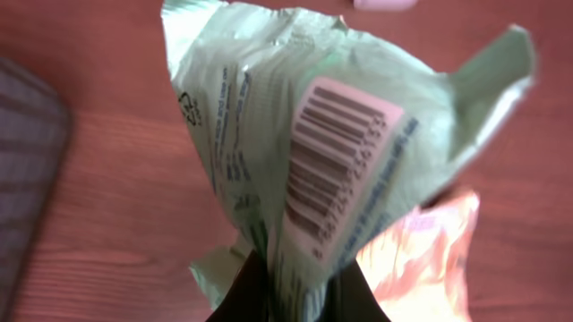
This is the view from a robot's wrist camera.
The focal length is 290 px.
camera depth of the spot at pixel x=53, y=146: 0.306 m
the spot at pixel x=489, y=247 → the spot at pixel x=472, y=50 length: 0.280 m
distance camera to the spot at pixel x=167, y=303: 0.349 m
